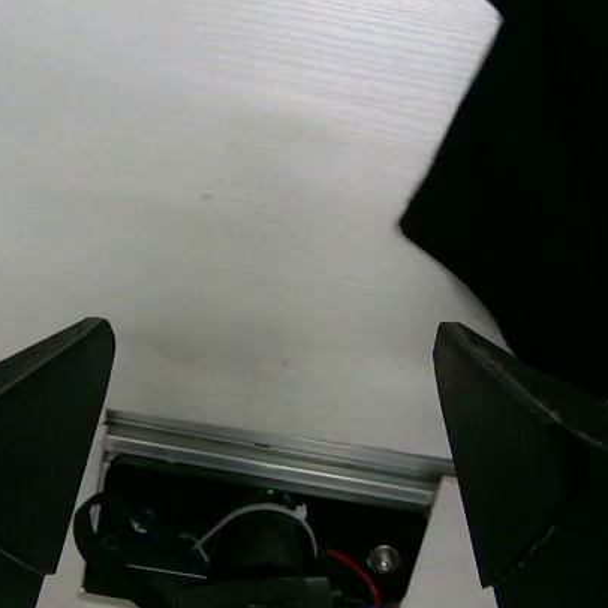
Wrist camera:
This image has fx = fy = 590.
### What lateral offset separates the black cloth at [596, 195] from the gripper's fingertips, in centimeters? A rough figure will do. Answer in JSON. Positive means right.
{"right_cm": 17}

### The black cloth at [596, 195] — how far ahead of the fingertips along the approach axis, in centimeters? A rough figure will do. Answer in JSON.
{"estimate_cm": 16}

